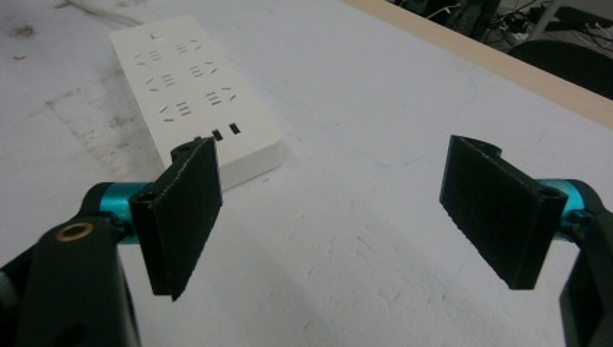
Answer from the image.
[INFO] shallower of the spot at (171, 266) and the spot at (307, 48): spot at (171, 266)
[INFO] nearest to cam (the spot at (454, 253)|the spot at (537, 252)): spot at (537, 252)
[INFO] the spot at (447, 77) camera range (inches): 13.3
